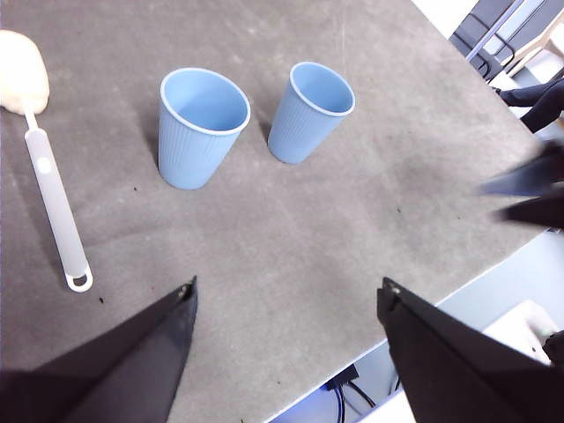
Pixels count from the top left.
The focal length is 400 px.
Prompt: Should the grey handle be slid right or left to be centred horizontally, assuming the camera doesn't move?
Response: right

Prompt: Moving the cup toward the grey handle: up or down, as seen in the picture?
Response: down

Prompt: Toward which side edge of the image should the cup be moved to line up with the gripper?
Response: right

